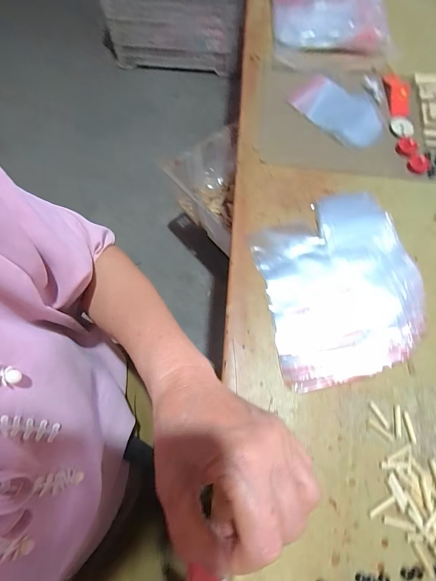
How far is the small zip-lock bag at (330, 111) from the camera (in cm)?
43.5
